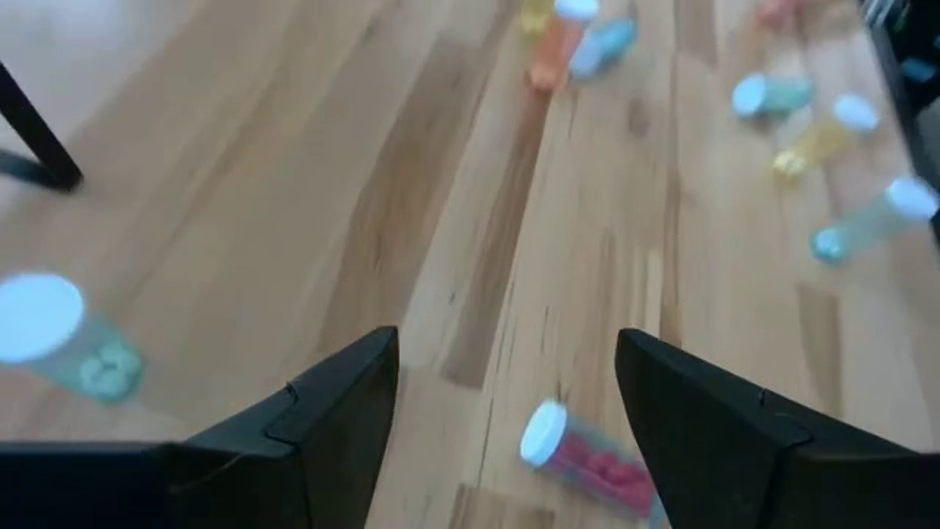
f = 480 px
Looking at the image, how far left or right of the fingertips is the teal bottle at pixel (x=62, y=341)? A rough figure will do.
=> 13 cm left
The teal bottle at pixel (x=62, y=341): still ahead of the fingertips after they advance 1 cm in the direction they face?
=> yes
